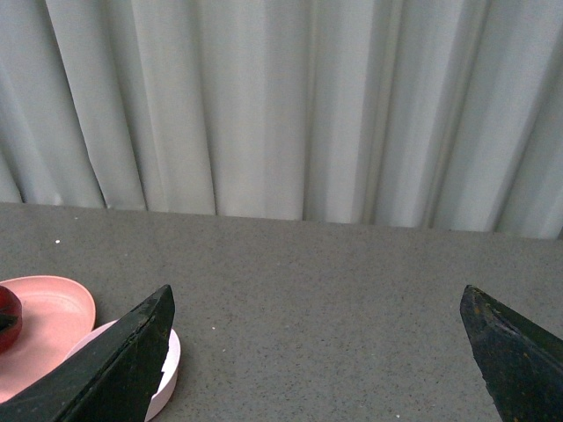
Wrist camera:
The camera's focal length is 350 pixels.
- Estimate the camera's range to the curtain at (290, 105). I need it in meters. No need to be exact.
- 0.58 metres.
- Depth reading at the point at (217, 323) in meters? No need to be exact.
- 0.47 metres.
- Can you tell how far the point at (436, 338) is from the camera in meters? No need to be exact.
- 0.45 metres.
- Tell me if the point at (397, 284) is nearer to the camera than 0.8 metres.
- Yes.
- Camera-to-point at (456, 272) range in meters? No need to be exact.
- 0.56 metres.
